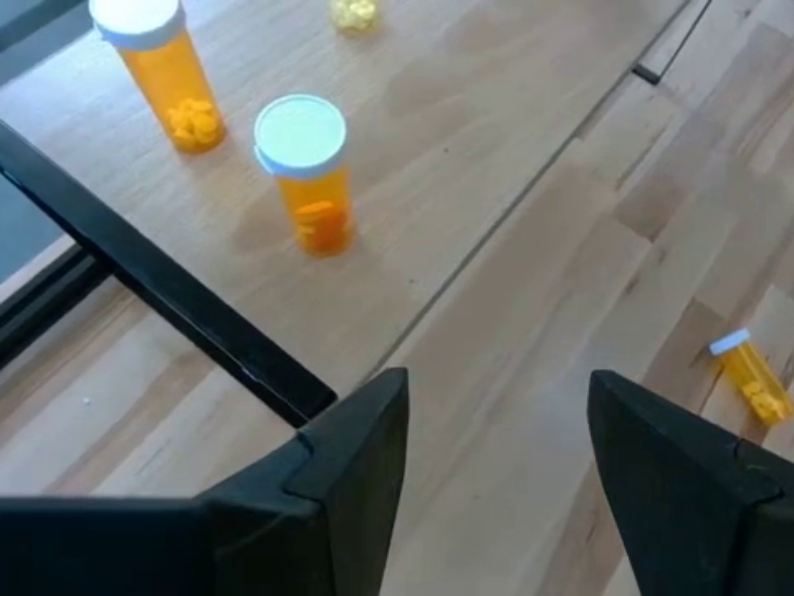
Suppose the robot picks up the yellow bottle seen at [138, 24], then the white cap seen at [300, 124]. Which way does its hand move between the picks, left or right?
right
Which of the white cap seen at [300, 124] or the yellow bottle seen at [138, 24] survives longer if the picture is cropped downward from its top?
the white cap
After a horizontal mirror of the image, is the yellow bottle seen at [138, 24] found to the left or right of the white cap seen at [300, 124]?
right
